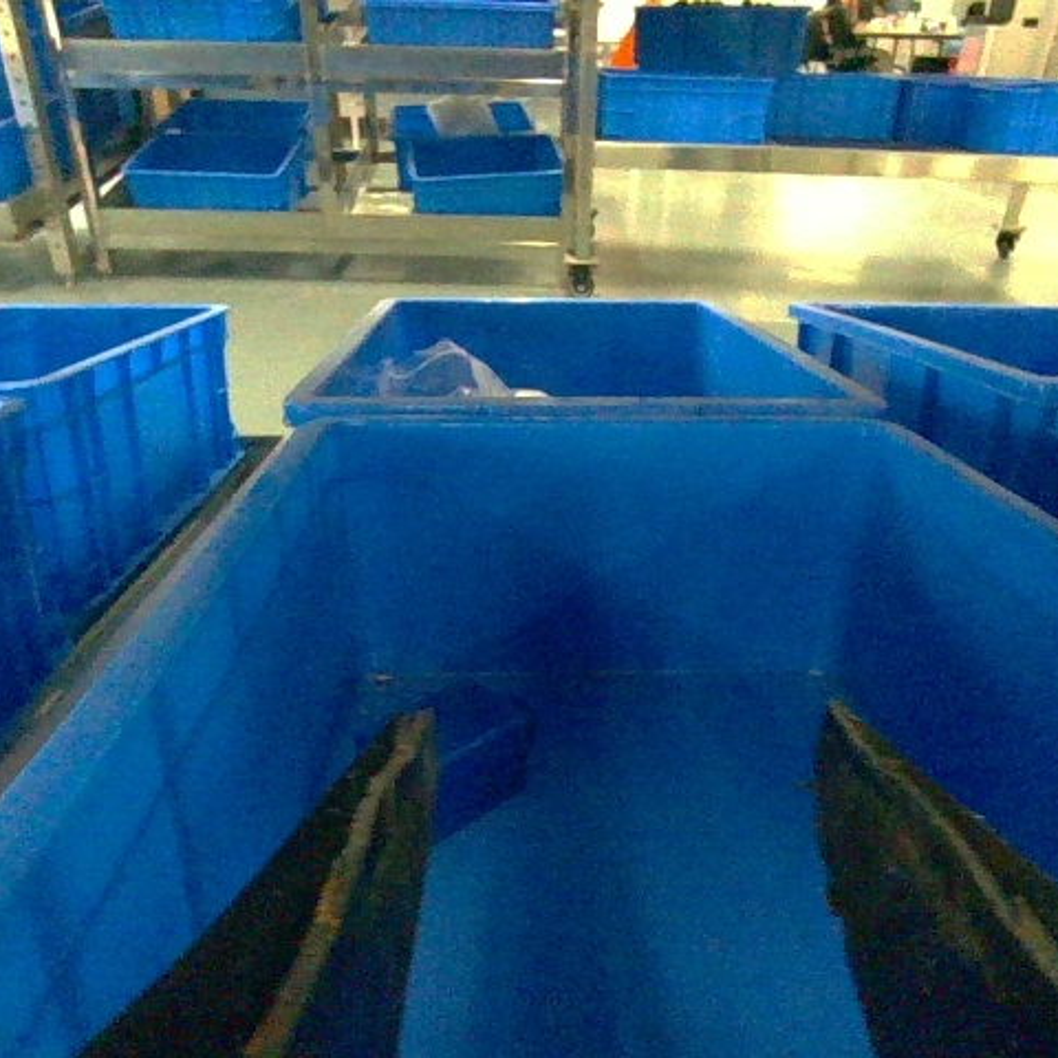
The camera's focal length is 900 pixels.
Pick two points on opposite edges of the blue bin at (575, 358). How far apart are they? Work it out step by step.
Actual span ≈ 34.1 cm
Endpoints: (322, 362), (800, 355)
Span in pixels = √((800 - 322)² + (362 - 355)²) = 478 px
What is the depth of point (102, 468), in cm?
63.3
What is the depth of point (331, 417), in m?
0.471
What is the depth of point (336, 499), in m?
0.470
